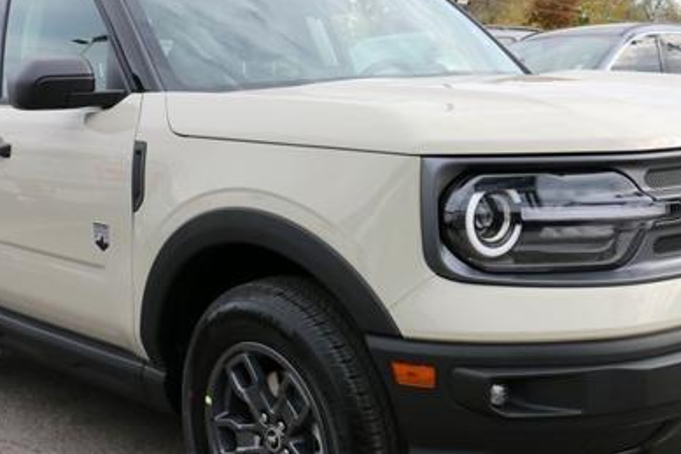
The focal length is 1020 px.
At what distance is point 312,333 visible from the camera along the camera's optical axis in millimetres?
2535

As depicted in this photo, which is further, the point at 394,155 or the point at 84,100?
the point at 84,100

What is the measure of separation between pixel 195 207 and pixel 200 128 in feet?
0.74

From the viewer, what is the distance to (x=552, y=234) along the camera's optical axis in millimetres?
2274

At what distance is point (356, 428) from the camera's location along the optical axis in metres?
2.46

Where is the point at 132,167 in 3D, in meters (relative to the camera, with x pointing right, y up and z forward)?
(-0.63, 0.18, 3.10)

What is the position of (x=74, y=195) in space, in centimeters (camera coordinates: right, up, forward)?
(-87, 10, 336)

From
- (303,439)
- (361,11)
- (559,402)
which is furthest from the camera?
(361,11)

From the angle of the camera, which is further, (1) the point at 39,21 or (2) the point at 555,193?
(1) the point at 39,21

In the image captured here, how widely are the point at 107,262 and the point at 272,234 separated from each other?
87cm

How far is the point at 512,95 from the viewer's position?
2663mm

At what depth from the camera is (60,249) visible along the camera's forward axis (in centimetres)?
347

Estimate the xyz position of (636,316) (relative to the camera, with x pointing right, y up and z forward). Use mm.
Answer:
(649, -196, 2218)

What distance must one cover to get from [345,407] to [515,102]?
2.82 feet

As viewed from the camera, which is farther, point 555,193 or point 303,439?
point 303,439

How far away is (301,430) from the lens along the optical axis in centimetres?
271

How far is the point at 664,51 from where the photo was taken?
31.5 ft

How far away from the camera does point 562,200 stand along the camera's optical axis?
7.50 ft

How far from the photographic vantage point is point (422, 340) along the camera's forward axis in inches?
90.6

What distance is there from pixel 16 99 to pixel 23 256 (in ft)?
2.53

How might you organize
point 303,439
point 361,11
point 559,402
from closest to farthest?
point 559,402
point 303,439
point 361,11

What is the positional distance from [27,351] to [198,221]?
4.42 ft

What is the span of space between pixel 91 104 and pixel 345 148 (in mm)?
1073
